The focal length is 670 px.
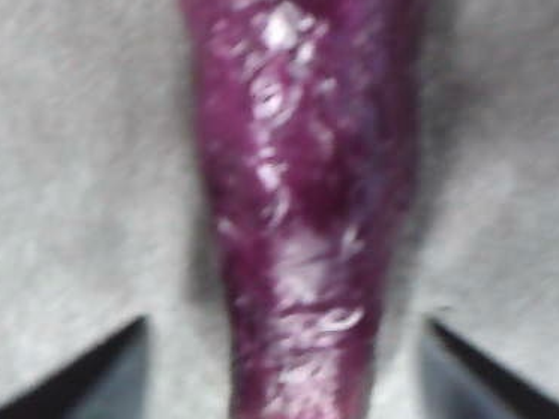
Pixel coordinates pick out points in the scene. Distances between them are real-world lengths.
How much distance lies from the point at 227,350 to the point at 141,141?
0.050m

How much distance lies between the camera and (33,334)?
0.499 ft

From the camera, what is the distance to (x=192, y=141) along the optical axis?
0.137m

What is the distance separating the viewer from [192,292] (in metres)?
0.146

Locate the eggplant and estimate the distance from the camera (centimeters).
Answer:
(300, 144), 10.1 centimeters

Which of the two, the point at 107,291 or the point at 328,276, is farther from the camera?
the point at 107,291

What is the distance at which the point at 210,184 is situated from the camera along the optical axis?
112mm

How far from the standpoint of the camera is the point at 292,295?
111mm

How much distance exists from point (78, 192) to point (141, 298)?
27 millimetres

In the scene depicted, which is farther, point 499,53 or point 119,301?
point 119,301

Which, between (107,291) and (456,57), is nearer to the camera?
(456,57)

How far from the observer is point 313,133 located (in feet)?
0.329

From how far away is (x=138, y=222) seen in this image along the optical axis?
0.143m

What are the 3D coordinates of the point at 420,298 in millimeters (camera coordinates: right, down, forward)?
(30, 19, 143)

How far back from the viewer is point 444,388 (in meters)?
0.114

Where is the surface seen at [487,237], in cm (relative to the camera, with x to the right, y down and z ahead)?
(4.3, 0.6, 13.8)

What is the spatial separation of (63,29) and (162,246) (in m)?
0.048

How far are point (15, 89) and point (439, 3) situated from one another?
84 mm
